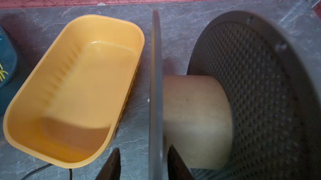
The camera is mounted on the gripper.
* **real length of the yellow tray at [18, 109]:** 25.0 cm
